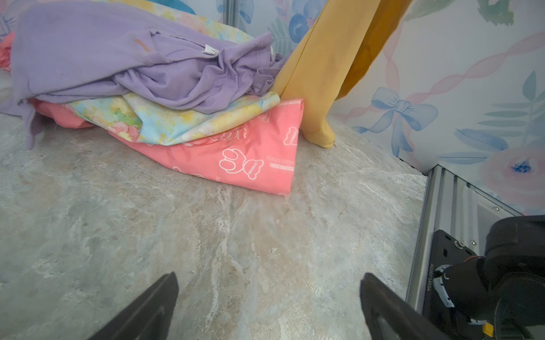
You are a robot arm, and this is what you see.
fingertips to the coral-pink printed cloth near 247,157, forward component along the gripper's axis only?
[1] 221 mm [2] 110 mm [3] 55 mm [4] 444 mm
1
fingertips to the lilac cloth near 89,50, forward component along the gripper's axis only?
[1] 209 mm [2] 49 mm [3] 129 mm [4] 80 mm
1
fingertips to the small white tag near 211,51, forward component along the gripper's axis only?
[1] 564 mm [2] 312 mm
2
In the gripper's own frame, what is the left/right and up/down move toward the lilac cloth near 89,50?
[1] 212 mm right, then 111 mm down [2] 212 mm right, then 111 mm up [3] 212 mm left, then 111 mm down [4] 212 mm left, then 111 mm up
4
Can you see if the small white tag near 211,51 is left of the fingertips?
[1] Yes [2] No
1
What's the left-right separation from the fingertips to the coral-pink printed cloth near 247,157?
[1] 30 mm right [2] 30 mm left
2
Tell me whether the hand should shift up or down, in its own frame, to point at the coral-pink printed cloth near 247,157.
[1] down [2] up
1
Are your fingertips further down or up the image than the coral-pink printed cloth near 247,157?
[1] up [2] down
2
